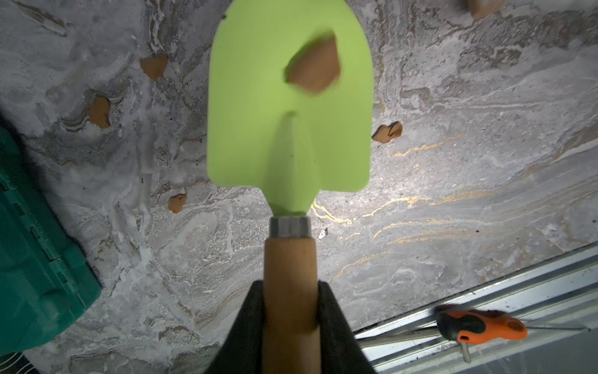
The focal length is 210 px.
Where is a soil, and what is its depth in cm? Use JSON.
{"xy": [313, 66], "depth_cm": 9.1}
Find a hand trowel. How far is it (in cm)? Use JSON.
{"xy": [287, 129], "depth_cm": 9.2}
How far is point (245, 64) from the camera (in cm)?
8.8
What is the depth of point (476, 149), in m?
0.20
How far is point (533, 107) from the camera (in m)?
0.18
